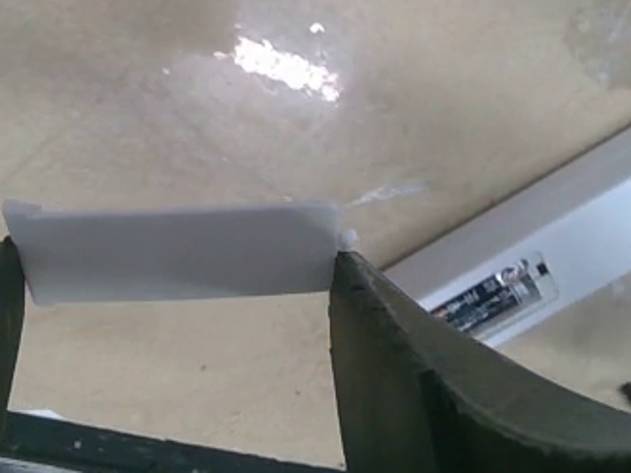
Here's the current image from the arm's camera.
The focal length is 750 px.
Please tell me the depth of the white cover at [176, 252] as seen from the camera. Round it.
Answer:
6 inches
